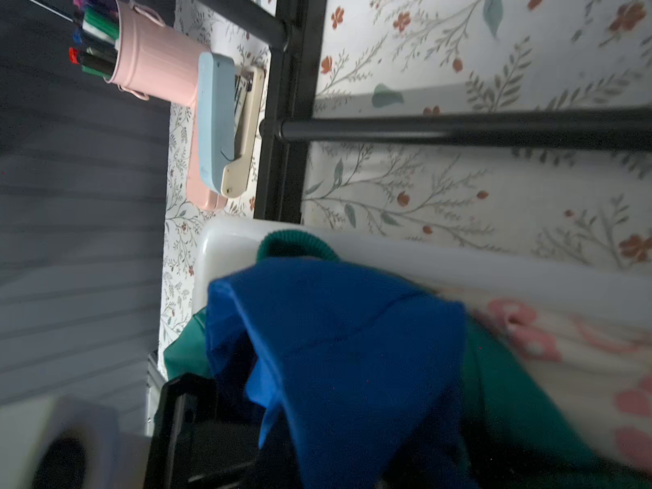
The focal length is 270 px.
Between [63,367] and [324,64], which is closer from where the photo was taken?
[324,64]

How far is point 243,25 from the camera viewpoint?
0.769 feet

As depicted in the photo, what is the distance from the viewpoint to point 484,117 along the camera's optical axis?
6.10 inches

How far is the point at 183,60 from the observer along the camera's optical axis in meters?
0.384

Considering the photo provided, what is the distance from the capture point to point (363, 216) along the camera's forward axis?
252mm

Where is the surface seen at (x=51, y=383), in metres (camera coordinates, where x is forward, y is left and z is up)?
(0.529, 0.505, -0.240)

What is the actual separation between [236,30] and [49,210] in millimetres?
417

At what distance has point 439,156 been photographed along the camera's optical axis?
20.4 cm

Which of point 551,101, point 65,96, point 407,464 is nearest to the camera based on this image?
point 407,464

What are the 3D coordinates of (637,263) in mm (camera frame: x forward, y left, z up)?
(139, -165, -10)

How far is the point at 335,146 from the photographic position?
0.885 feet

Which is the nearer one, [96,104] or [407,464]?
[407,464]

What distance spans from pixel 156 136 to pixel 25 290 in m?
0.328

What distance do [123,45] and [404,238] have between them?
392 mm

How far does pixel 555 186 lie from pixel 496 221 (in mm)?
36

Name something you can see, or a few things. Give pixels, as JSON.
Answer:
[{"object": "white bin", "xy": [464, 263]}, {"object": "cream-and-pink jacket", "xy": [633, 381]}, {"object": "teal jacket", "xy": [502, 381]}]

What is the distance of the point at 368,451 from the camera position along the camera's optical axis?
0.068m

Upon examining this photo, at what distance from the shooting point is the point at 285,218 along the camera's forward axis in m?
0.294
